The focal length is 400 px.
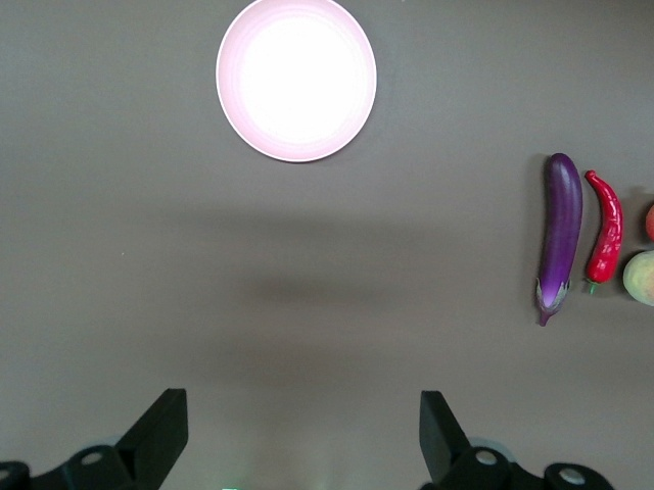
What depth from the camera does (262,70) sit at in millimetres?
499

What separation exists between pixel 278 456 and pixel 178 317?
0.937ft

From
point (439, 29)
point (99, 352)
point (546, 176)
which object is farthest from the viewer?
point (99, 352)

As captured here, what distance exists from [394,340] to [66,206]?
19.88 inches

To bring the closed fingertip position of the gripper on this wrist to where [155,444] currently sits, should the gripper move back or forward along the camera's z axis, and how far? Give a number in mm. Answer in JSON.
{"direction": "back", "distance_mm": 41}

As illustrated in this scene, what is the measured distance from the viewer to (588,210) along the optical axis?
1.840 feet

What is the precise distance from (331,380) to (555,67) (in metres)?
0.54

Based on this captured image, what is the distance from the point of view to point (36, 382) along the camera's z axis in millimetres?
608

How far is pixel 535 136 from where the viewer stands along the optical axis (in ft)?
1.75

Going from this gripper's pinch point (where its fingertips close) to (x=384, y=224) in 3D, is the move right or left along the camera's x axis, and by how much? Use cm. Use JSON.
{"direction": "right", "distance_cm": 8.7}

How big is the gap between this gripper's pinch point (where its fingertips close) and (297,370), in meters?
0.46

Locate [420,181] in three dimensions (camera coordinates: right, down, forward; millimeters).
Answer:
(124, -94, 543)

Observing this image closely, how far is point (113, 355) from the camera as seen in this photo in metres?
0.60

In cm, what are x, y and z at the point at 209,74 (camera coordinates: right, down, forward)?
(-15.4, -22.4, 50.3)

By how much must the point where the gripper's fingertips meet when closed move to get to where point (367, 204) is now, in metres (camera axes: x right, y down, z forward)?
(0.062, -0.124, 0.385)

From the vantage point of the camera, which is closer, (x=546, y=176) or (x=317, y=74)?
(x=317, y=74)

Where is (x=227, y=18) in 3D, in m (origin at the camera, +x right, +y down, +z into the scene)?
(-0.128, -0.287, 0.487)

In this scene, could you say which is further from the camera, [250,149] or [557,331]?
[557,331]

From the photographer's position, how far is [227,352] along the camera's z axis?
0.60 m

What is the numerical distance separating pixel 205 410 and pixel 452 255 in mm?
451

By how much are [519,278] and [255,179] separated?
407mm

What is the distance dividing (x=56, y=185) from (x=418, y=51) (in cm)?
51.3

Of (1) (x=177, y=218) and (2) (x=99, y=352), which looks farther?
(2) (x=99, y=352)

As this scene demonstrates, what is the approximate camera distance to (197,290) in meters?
0.57

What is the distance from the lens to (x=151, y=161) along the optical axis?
0.53 metres

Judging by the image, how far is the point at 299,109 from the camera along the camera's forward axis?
511 mm

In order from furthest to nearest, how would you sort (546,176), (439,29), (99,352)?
(99,352), (546,176), (439,29)
